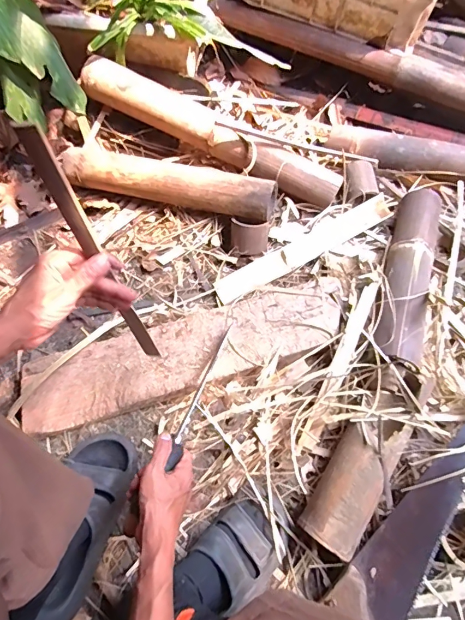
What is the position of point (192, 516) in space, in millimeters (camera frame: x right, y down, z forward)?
(-62, 316, 645)

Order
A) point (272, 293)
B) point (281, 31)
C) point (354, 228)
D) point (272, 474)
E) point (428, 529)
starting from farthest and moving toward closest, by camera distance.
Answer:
point (281, 31), point (354, 228), point (272, 293), point (272, 474), point (428, 529)

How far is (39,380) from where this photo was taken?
656 mm

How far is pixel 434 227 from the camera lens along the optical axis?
79.4 cm

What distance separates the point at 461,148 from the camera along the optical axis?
842 millimetres

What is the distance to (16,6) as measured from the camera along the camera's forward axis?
70.7cm

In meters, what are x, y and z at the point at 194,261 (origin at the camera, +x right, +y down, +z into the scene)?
(-0.074, -0.093, 0.811)

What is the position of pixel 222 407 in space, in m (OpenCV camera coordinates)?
(-0.015, 0.156, 0.674)

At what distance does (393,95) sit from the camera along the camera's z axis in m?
1.001

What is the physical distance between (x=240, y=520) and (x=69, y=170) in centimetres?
73.1

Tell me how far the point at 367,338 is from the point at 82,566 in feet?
1.734

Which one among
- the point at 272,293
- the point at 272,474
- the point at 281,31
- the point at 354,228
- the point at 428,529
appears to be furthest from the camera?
the point at 281,31

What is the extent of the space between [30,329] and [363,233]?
65.6 centimetres

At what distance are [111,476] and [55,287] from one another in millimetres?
331

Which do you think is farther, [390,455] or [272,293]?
[272,293]

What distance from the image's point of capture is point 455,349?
0.721m

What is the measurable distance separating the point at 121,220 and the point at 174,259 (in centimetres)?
15.5

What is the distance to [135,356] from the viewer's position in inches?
27.44

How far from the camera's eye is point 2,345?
0.408m

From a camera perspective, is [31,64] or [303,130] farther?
[303,130]

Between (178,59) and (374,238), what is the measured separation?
57.2 cm

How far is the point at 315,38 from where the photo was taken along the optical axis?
93.5cm

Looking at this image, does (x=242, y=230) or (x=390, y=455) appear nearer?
(x=390, y=455)
